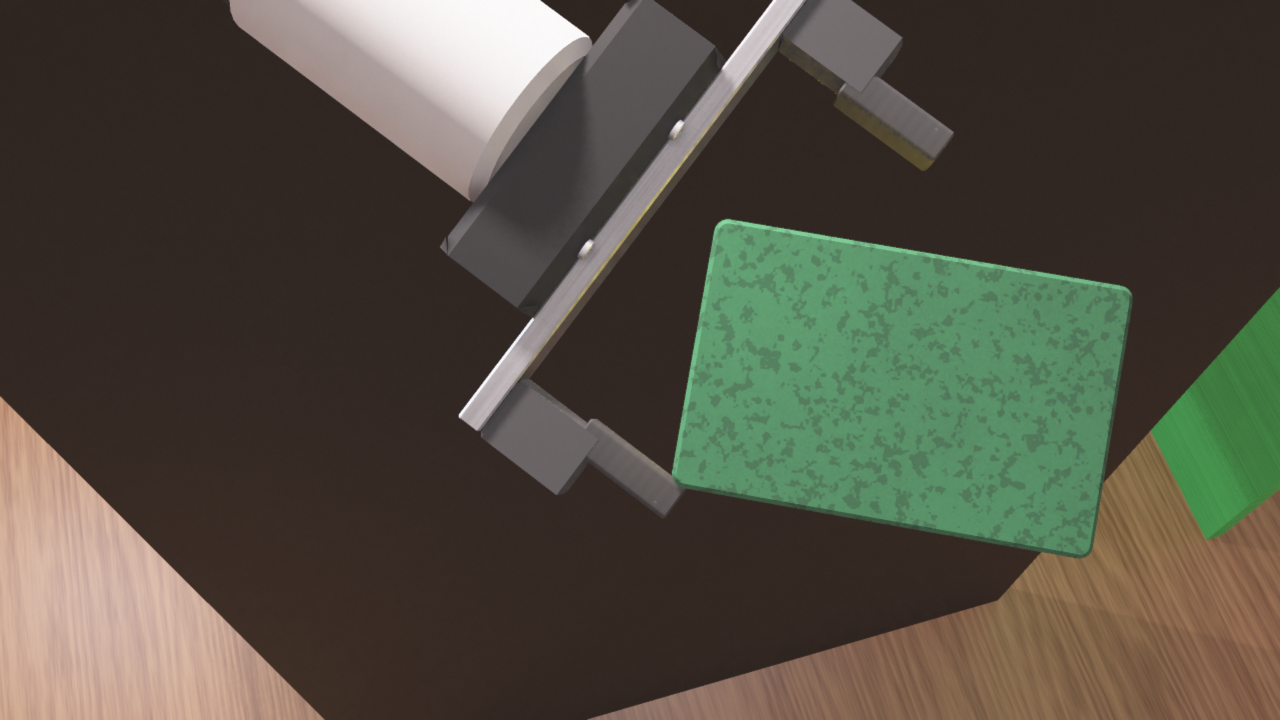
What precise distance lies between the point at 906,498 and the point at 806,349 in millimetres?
39

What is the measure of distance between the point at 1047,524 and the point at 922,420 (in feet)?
0.114

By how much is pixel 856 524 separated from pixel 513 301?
0.748 meters

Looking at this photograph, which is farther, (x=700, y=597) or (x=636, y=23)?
(x=700, y=597)

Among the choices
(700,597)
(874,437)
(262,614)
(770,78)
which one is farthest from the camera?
(700,597)

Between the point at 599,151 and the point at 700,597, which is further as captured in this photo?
the point at 700,597

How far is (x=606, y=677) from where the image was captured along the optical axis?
120.9 centimetres

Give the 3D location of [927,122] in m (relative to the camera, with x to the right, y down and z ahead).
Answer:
(0.065, -0.054, 0.296)

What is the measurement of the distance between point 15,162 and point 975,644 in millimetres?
1192

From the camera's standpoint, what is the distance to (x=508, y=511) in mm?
768

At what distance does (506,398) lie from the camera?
29.7 centimetres

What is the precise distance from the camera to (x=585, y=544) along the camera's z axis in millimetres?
860

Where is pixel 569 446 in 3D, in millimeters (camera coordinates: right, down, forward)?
(-16, 20, 295)

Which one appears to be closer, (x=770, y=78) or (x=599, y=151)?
(x=599, y=151)

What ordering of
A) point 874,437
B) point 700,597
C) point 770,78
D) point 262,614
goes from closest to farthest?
point 874,437 < point 770,78 < point 262,614 < point 700,597

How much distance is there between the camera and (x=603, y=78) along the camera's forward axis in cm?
29.3

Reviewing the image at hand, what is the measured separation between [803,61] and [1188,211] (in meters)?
0.442

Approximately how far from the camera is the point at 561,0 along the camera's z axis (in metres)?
0.402

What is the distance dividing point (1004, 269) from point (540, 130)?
0.107 m

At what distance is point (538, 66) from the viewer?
284mm

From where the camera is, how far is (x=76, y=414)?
535mm

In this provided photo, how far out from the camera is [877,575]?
3.808 feet

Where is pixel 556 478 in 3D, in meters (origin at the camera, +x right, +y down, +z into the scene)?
(-0.019, 0.027, 0.295)
